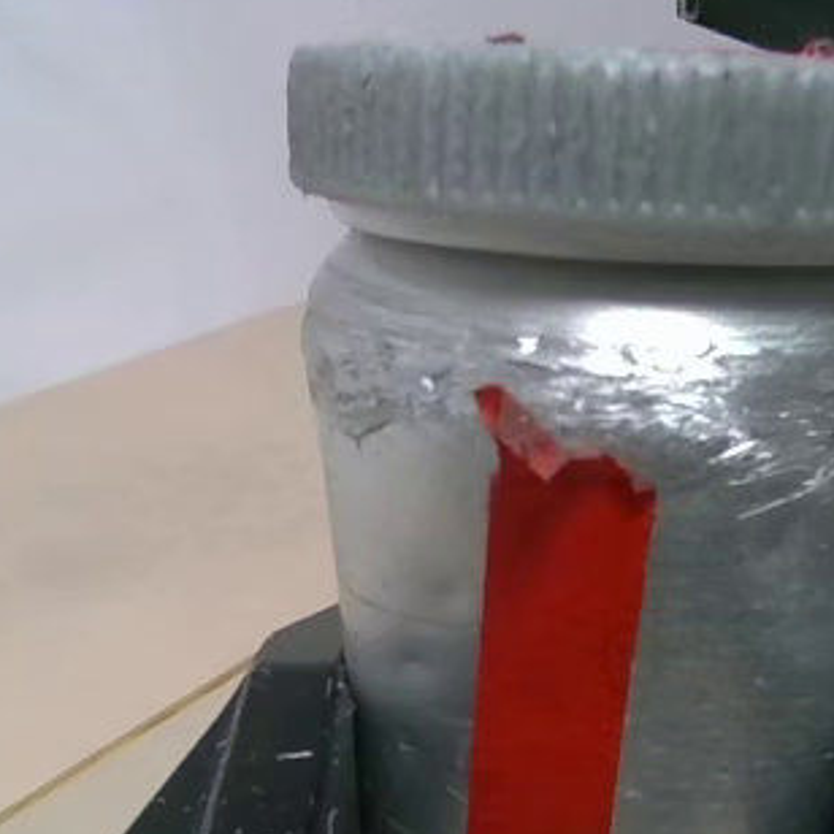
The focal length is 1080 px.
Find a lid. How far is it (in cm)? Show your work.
Location: (659, 158)
Edge pixels: (644, 261), (651, 52)
Span in pixels = sqrt((651 - 644)^2 + (261 - 52)^2) = 209 px
Actual span: about 1.0 cm
Distance = focal length * actual span / span in pixels = 1080 * 1.0 / 209 = 5.2 cm
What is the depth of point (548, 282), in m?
0.06
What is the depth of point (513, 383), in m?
0.06
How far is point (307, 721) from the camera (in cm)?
7.2
